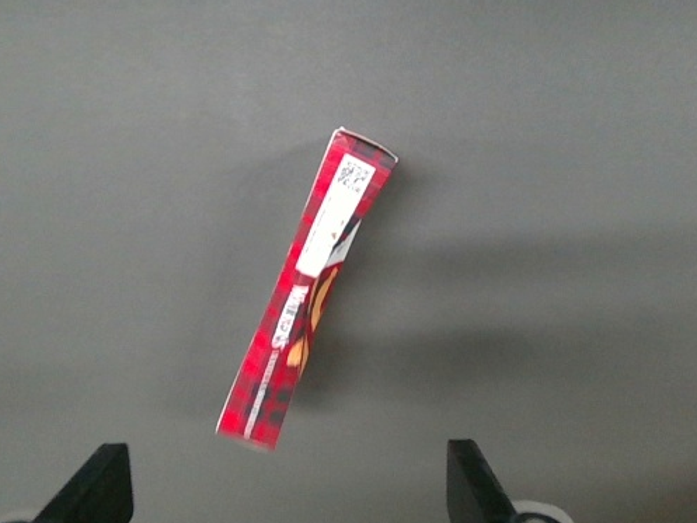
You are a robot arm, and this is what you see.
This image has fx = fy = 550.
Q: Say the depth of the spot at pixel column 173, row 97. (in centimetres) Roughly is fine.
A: 41 centimeters
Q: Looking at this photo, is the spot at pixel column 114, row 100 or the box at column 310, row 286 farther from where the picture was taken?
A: the spot at pixel column 114, row 100
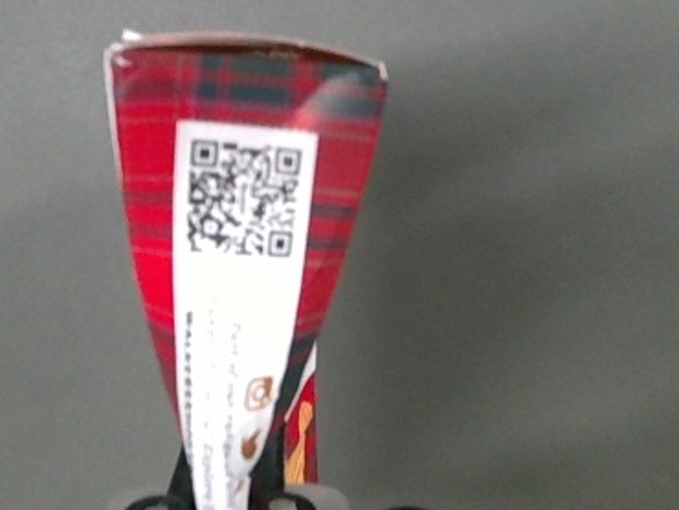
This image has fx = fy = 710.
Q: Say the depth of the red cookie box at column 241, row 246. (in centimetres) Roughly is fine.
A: 10 centimeters
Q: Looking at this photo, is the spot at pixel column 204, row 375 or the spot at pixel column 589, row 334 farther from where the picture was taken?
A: the spot at pixel column 589, row 334
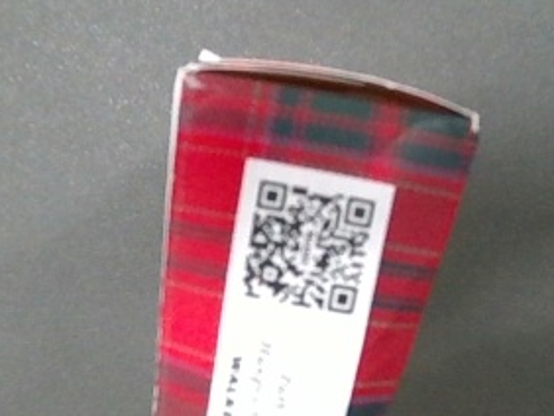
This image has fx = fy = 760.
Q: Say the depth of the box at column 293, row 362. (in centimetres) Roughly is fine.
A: 10 centimeters
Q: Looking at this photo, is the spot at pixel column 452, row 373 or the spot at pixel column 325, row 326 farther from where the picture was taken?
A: the spot at pixel column 452, row 373
